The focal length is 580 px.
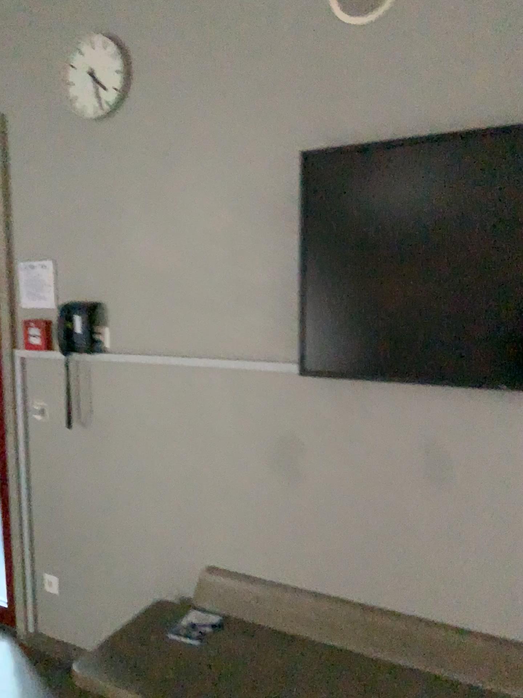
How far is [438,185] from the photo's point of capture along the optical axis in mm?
1686

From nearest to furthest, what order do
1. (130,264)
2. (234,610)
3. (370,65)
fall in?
(370,65) < (234,610) < (130,264)

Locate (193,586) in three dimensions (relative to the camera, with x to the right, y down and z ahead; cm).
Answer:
(-27, 97, 231)

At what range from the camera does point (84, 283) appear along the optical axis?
8.11 ft

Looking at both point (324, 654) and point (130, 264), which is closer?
point (324, 654)

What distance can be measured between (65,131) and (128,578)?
1916mm

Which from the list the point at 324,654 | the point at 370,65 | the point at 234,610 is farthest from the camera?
the point at 234,610

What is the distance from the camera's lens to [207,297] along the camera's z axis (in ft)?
7.17

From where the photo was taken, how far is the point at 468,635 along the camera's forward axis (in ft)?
5.96

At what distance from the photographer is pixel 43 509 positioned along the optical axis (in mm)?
2707

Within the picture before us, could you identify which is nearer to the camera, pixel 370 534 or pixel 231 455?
pixel 370 534

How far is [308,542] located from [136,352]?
3.27ft

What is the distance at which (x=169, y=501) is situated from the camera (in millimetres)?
2348

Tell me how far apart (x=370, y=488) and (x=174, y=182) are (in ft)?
4.34

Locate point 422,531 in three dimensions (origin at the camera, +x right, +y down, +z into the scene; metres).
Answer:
(0.52, 0.61, 1.87)

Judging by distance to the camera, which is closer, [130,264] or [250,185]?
[250,185]

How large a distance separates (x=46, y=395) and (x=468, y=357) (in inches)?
72.6

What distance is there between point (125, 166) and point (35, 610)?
2106 millimetres

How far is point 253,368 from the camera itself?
211 cm

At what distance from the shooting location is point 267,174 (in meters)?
2.03

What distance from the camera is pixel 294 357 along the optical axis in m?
2.02

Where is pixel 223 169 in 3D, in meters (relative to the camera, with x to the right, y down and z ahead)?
(-0.13, -0.62, 2.11)

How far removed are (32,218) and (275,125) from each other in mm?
1232
